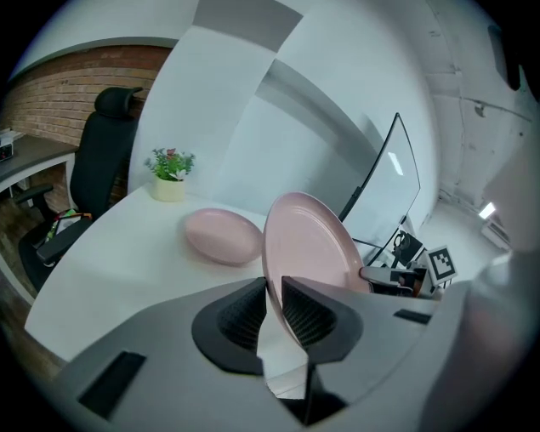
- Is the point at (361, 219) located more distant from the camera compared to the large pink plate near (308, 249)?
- yes
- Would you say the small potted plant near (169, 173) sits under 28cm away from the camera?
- no
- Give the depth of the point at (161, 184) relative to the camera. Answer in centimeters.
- 34.9cm or so.
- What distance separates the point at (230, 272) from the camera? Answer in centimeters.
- 28.6cm or so.
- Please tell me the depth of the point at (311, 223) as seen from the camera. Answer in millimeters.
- Close to 212mm.
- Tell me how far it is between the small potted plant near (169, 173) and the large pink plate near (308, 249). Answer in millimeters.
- Best guess: 470mm.
